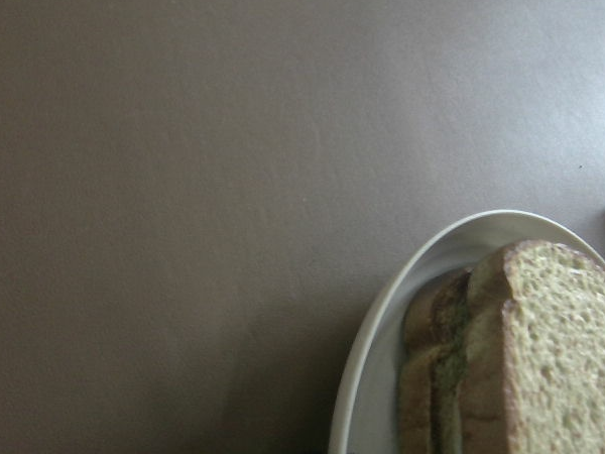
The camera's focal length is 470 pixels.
the spot at [10, 240] vs the spot at [121, 144] farther: The spot at [121, 144]
closer to camera (the spot at [292, 146] vs the spot at [250, 344]): The spot at [250, 344]
the spot at [137, 378] camera range: 0.144 meters
dist the spot at [308, 327] to the spot at [121, 144]: 0.092 meters
real distance the spot at [137, 378] to the spot at [10, 240]: 0.056 meters
3D distance between the spot at [110, 117] and the spot at [292, 146]: 0.069 meters
depth reading for the spot at [308, 327]: 0.172 meters
